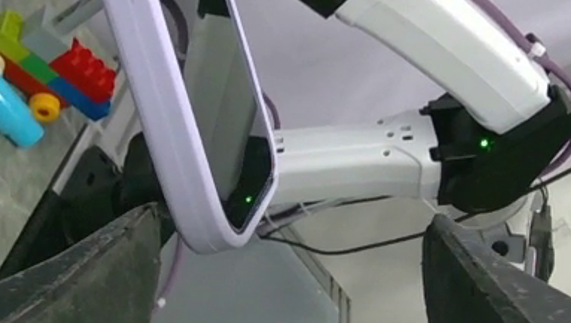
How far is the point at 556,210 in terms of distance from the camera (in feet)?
3.74

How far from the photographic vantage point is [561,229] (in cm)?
117.5

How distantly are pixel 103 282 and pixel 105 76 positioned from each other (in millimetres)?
529

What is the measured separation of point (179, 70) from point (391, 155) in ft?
1.26

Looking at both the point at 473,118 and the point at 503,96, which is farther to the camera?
the point at 473,118

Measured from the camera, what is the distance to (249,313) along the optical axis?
820 millimetres

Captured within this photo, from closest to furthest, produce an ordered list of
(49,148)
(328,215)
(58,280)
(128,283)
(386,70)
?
(58,280), (128,283), (49,148), (386,70), (328,215)

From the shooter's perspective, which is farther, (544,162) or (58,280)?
(544,162)

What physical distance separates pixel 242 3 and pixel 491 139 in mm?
382

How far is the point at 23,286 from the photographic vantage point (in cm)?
9.8

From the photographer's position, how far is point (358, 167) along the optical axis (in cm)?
50.8

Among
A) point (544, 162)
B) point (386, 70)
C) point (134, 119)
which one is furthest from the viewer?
point (386, 70)

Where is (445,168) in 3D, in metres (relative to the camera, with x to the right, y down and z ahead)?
(0.126, 0.006, 0.500)

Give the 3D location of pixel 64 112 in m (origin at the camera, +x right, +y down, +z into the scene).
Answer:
(-0.220, -0.050, 0.654)

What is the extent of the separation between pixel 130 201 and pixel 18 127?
127mm

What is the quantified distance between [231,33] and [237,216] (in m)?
0.06

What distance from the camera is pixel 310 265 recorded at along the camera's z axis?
1046 mm

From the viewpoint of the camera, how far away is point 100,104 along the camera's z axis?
62.1 centimetres

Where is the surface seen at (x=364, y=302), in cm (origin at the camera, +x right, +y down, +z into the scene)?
(15.7, 27.7, 126.4)

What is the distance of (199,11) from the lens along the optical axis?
16.8 cm

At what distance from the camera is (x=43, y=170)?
1.959 ft

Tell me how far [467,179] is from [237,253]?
0.42 metres

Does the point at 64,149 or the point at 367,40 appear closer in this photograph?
the point at 64,149
